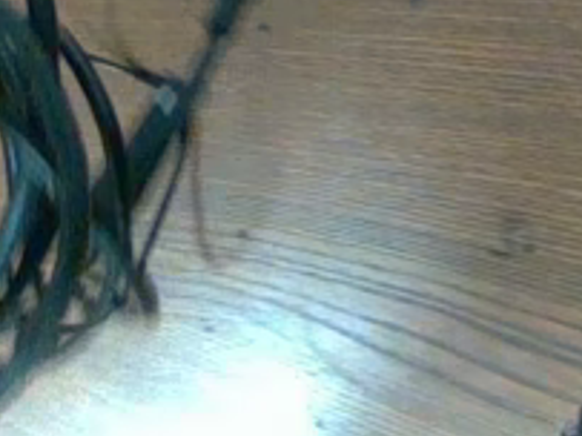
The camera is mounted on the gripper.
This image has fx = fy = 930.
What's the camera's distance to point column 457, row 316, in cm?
30.3
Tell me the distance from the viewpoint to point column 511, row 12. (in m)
0.269
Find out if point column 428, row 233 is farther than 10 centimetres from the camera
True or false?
True
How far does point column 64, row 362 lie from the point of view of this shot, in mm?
469
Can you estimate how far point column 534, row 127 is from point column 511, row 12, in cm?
3.4
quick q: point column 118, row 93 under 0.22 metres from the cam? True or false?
False
